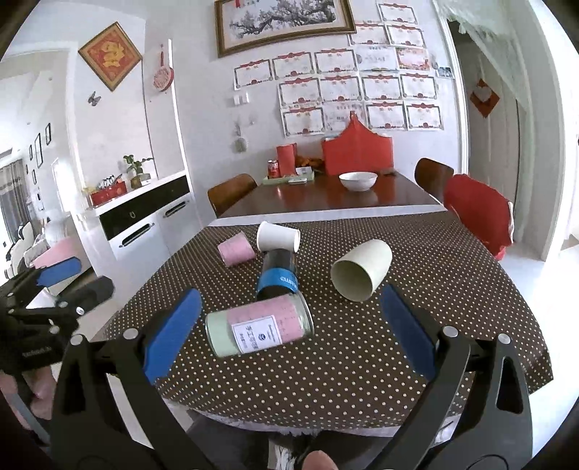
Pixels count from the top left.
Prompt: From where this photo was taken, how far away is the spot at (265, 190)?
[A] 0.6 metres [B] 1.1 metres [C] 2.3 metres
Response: [B] 1.1 metres

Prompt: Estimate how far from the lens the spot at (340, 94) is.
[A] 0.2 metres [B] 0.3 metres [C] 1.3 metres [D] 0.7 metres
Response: [C] 1.3 metres

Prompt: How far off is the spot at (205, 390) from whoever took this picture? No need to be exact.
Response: 0.2 metres

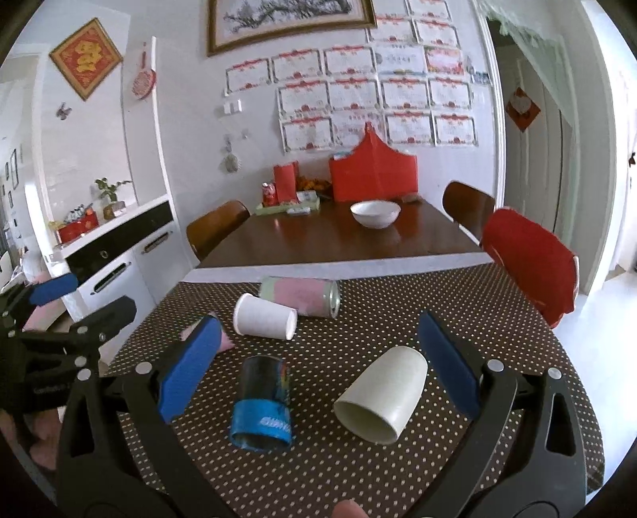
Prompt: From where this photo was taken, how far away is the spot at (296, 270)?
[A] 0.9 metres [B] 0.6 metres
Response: [B] 0.6 metres

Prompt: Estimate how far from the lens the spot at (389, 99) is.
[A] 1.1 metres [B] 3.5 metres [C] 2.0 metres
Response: [A] 1.1 metres

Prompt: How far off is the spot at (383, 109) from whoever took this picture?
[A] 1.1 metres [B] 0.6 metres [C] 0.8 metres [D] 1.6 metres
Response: [A] 1.1 metres

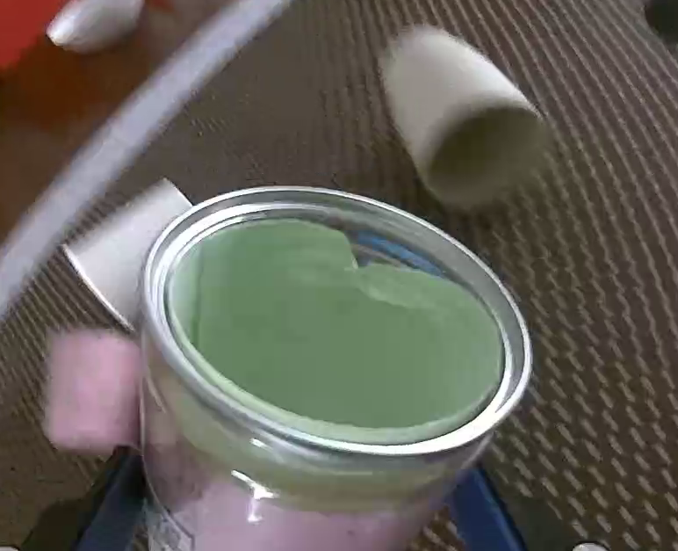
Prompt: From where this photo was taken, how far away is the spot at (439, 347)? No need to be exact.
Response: 0.1 metres

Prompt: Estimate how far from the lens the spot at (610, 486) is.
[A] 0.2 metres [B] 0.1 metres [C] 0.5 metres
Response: [A] 0.2 metres

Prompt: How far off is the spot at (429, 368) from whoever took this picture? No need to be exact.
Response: 0.1 metres

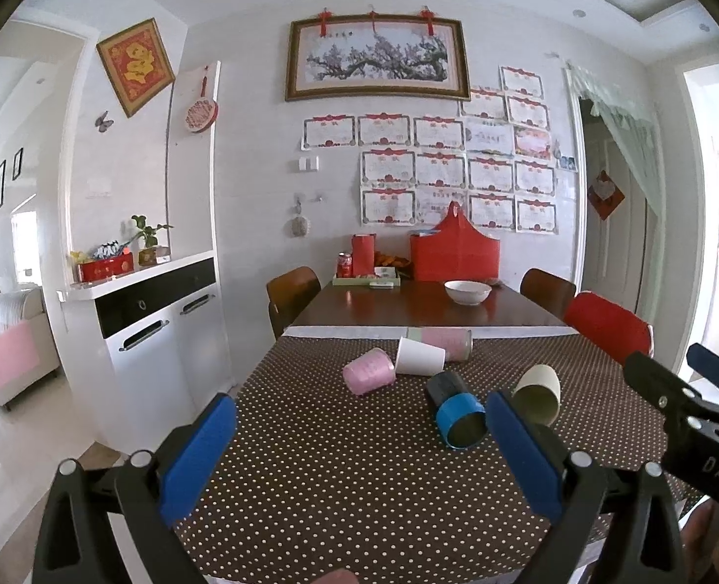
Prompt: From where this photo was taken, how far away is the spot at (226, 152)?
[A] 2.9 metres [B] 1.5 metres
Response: [B] 1.5 metres

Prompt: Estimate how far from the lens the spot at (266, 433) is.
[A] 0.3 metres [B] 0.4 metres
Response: [B] 0.4 metres

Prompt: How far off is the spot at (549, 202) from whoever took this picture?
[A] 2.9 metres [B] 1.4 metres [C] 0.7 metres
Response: [B] 1.4 metres

